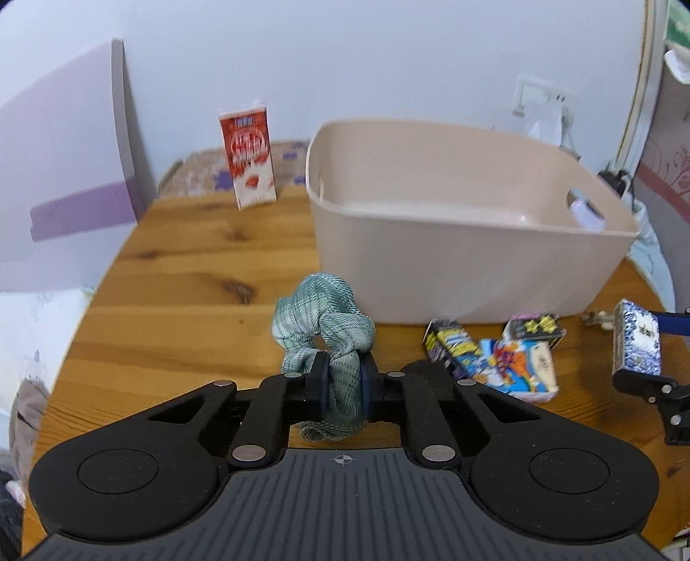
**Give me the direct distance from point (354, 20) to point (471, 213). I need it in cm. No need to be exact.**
Looks like 39 centimetres.

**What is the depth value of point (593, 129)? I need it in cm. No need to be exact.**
Roughly 54 centimetres from the viewpoint.

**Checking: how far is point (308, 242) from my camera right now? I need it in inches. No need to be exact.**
The camera is 14 inches from point (308, 242).

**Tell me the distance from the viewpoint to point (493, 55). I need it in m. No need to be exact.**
I'd estimate 0.46 metres.

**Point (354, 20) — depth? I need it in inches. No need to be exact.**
Around 16 inches.

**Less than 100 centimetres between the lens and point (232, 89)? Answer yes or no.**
yes

